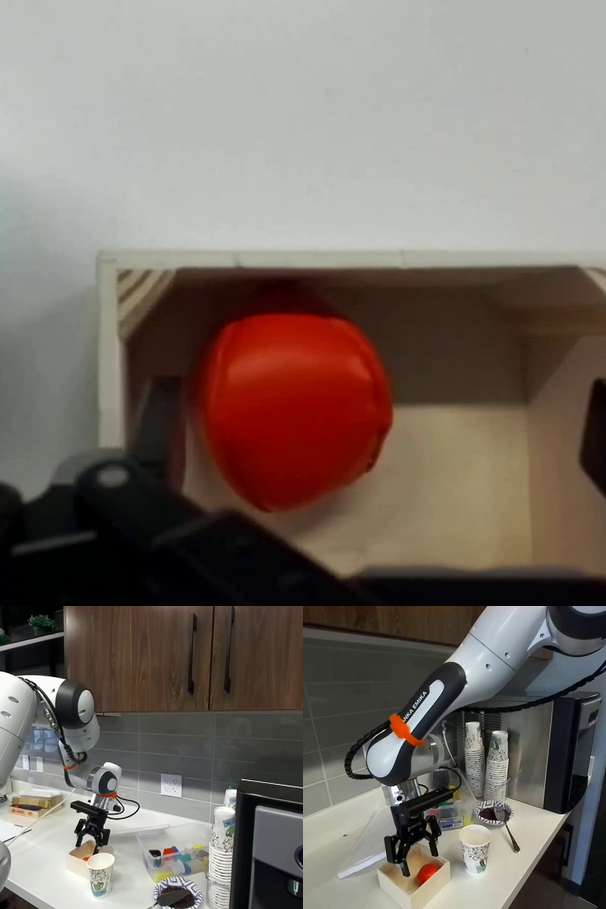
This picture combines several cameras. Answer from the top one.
The depth at the spot at pixel column 556, row 235 is 25 centimeters.
The distance of the spot at pixel column 556, row 235 from the wooden box located at column 466, row 489 is about 9 centimeters.
The real-world distance between the spot at pixel column 476, row 88 and the spot at pixel column 586, row 112 is approximately 4 centimeters.
As the crow flies, the spot at pixel column 244, row 427 to the spot at pixel column 246, row 95 is 11 centimeters.
Between the spot at pixel column 244, row 427 and the spot at pixel column 436, row 529, the lens is nearest to the spot at pixel column 244, row 427.
